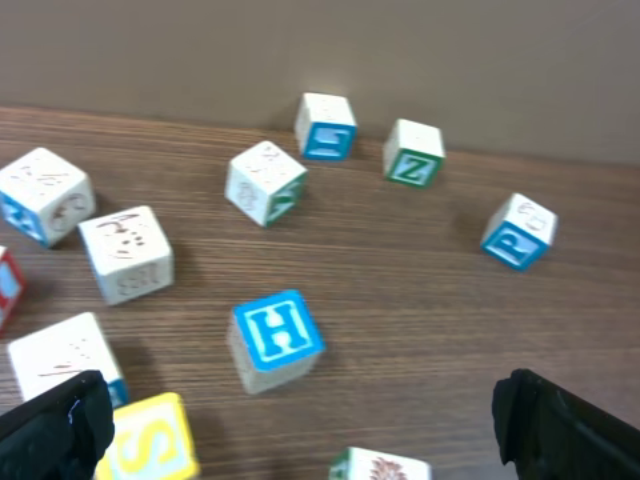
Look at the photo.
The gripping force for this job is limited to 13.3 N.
Input: Determine whether the spot at pixel (423, 455) is positioned at a distance of less than 10 centimeters from the camera.
Output: No.
Input: Is the spot at pixel (472, 175) farther from the camera than the pale yellow cube seen at (150, 440)?
Output: Yes.
Input: Is the spot at pixel (588, 384) at less than 10 centimeters from the camera?
Output: No.
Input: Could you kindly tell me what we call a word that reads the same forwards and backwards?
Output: A word that reads the same forwards and backwards is called a palindrome.
Input: Identify whichever of the spot at pixel (419, 180) and the white cube seen at (63, 354) lies farther from the camera.
Output: spot at pixel (419, 180)
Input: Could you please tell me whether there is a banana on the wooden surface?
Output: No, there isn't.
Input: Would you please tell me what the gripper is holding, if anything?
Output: The gripper does not appear to be holding anything, as its fingers are wide apart.
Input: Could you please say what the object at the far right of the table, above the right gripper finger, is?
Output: It is a white toy block with a blue-framed letter on one side.
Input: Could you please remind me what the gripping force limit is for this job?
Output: The gripping force limit is 13.3 N.
